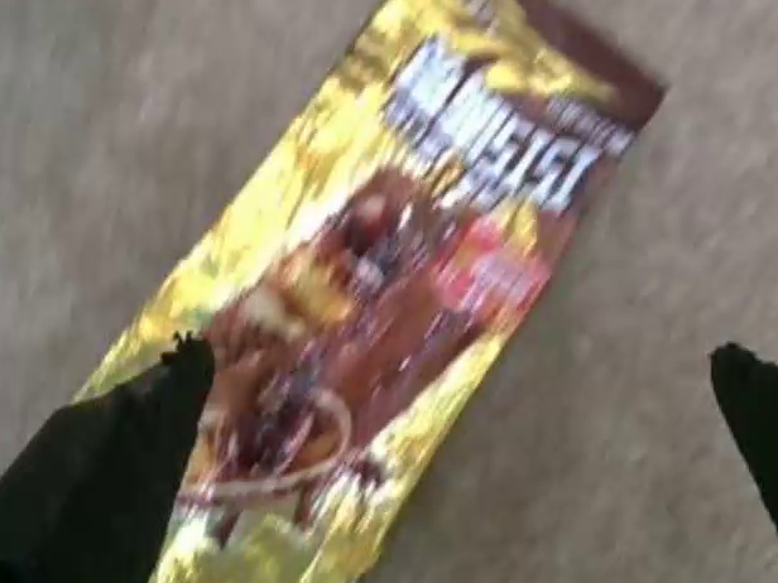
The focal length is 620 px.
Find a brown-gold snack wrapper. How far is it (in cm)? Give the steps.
Position in the image: (379, 258)
Opposite edges: (159, 291), (430, 458)
Apparent size = sqrt((430 - 159)^2 + (458 - 291)^2) = 318 px
True size ≈ 7.3 cm
Depth = focal length * true size / apparent size = 620 * 7.3 / 318 = 14.2 cm
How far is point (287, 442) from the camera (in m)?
0.144
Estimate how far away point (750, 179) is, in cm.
17.5
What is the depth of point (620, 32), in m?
0.178
